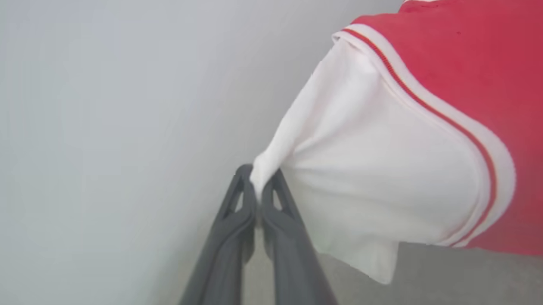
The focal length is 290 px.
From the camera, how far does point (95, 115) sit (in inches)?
16.58

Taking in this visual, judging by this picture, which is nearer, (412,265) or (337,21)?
(412,265)

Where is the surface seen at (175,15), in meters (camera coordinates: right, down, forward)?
(-0.129, -0.185, 0.390)

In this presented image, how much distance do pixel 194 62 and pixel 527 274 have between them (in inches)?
18.09

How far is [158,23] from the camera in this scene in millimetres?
387

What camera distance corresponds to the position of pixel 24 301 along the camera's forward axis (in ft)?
1.794

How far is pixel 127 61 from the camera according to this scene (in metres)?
0.398

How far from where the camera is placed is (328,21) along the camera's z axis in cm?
48.4

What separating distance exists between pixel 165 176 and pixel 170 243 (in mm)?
194

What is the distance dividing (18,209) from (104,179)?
0.446 feet

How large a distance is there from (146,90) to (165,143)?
9.9cm

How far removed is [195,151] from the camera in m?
0.527

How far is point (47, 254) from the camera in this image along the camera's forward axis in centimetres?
52.5

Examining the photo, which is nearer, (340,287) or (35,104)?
(340,287)

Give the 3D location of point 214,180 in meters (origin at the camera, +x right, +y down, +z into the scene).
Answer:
(-0.114, 0.056, 0.586)

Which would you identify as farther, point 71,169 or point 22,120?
point 71,169

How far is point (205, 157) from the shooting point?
54.4cm
